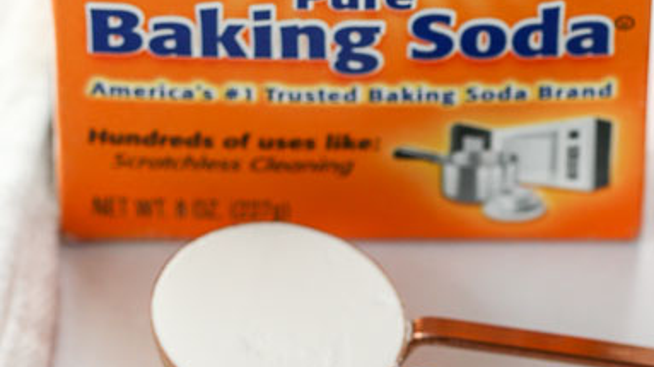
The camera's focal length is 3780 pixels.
Input: Estimate how far from the lens the copper measuring spoon seen at (373, 347) is.
Output: 18.6 inches or so.
Input: Work out how far the copper measuring spoon seen at (373, 347) is from the white powder in spoon seen at (279, 320).
Output: The distance is about 0.5 inches.
